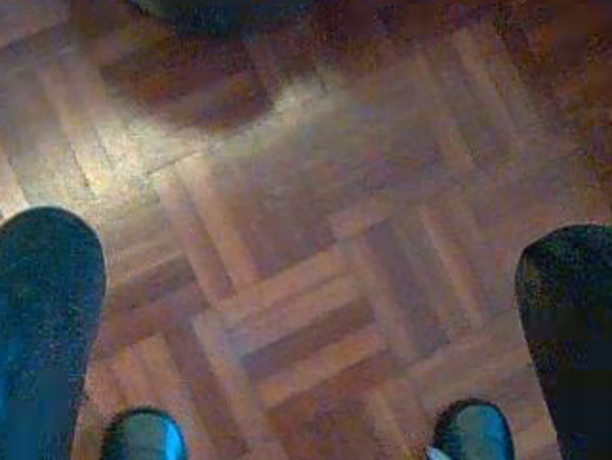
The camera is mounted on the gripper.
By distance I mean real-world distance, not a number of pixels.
1. How far is it from the spot at pixel (523, 451) over to the spot at pixel (204, 62)?
Roughly 45cm
2. Compute the depth of the spot at pixel (67, 132) in camera coordinates.
Roughly 64cm
3. Estimate the camera's range to the spot at pixel (214, 453).
Roughly 64cm
